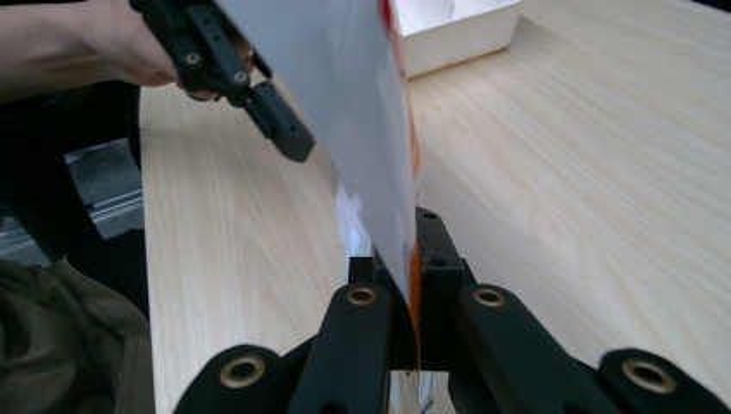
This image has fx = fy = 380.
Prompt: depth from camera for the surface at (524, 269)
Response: Close to 22.2 centimetres.

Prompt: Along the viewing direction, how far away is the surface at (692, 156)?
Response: Close to 26.7 centimetres.

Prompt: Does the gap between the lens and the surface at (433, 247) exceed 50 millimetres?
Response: yep

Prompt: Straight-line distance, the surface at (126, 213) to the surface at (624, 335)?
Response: About 135.7 centimetres apart.

